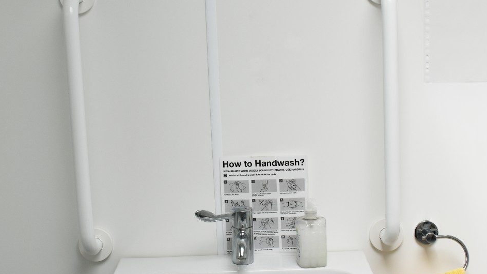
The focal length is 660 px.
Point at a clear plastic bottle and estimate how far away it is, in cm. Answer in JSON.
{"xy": [311, 238], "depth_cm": 149.4}
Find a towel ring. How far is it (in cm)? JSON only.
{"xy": [430, 237], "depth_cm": 156.2}
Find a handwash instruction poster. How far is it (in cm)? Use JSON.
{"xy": [266, 197], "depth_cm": 157.8}
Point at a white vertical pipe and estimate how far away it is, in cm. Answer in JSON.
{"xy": [79, 122], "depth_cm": 148.3}
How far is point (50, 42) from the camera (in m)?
1.54
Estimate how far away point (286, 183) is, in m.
1.57
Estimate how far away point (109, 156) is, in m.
1.57
